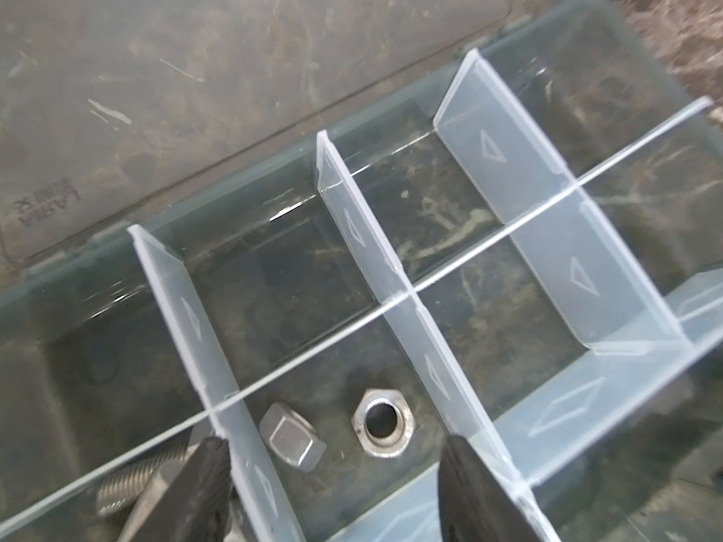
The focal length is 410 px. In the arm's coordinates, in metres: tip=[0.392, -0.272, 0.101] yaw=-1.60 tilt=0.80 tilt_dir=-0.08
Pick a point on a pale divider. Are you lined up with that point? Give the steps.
Pale divider: at (258, 492)
Spot straight below the gripper: (323, 421)
Error right in the image ≈ -0.022 m
Error up in the image ≈ -0.015 m
Image right, in the arm's axes = (cos(yaw), sin(yaw)) = (cos(-1.60), sin(-1.60)) = (-0.029, -1.000)
Image up, in the arm's axes = (-sin(yaw), cos(yaw)) = (1.000, -0.029)
Move = error right * image right + error up * image up = -0.022 * (-0.029, -1.000) + (-0.015) * (1.000, -0.029) = (-0.014, 0.022) m
Goal = tip + move = (0.392, -0.272) + (-0.014, 0.022) = (0.378, -0.250) m
Distance to move = sqrt((-0.014)^2 + 0.022^2) = 0.026 m
Lined up (within 0.02 m)? 0.026 >= 0.02, so no
